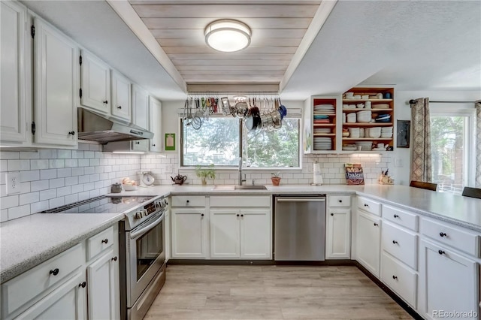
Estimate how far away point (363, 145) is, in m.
3.070
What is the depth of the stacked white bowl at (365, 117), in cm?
300.2
